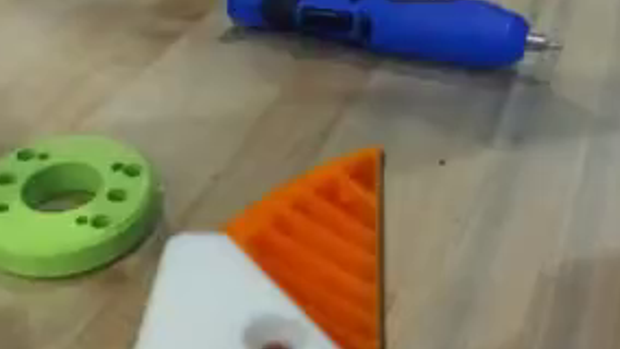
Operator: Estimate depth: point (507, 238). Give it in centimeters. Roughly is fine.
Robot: 40
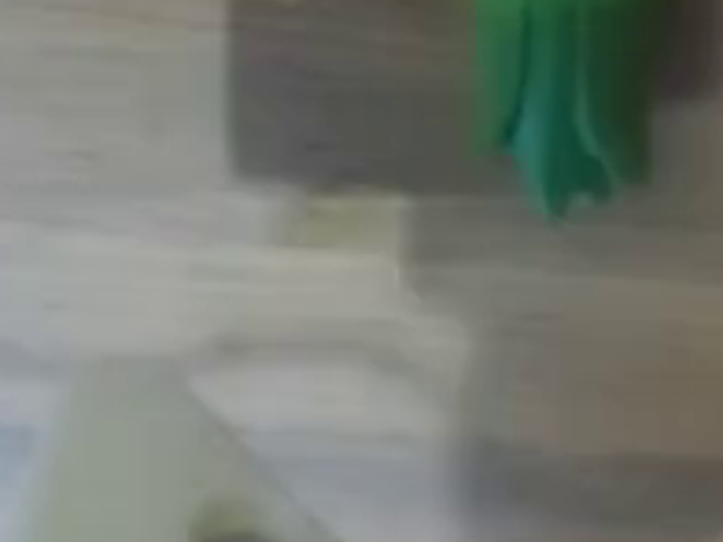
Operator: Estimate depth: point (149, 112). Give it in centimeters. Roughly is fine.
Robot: 29
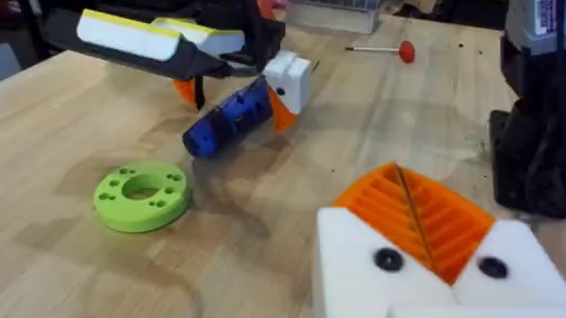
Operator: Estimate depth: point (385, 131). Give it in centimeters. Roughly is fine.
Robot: 52
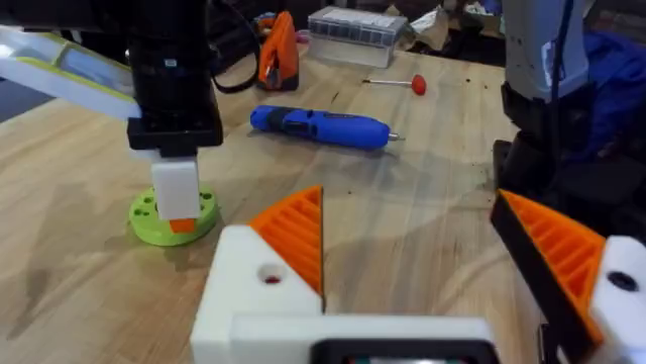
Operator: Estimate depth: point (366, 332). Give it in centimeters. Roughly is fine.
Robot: 10
